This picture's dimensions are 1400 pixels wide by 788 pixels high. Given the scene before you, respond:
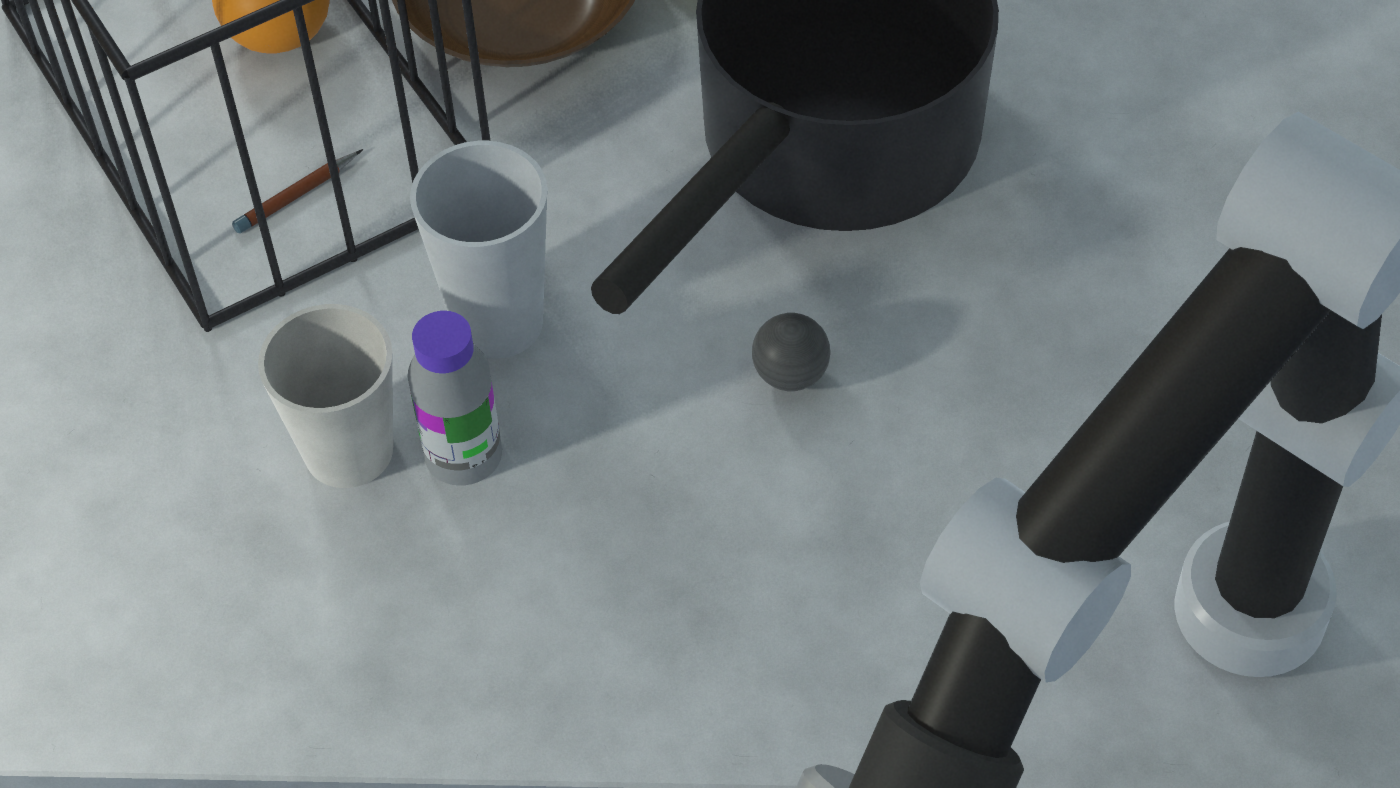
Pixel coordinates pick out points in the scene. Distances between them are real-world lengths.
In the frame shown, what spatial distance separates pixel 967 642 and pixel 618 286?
32.3 centimetres

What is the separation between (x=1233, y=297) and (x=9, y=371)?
72.9cm

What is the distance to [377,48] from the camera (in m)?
1.493

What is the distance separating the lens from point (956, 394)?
1337 millimetres

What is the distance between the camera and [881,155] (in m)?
1.349

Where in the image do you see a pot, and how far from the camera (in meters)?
(827, 82), 1.464 meters

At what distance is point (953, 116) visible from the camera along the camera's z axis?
1.354 meters

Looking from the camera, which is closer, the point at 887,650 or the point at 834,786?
the point at 834,786

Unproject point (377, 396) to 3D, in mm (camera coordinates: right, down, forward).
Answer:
(-165, 1, 1248)

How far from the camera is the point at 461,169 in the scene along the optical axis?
130.8cm

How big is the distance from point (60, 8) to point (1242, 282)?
0.868 m

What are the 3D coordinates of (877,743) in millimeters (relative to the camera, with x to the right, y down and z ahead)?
(73, 143, 1000)

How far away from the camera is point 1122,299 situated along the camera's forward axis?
1371 millimetres

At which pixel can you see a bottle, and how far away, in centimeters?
(453, 400), 124.7 centimeters

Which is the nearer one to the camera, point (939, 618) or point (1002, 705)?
point (1002, 705)

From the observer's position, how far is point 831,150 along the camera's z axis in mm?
1344

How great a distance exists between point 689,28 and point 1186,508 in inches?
17.28

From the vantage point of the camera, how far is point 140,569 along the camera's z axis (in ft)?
4.213

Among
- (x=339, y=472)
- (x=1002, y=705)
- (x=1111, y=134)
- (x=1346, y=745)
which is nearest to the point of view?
(x=1002, y=705)
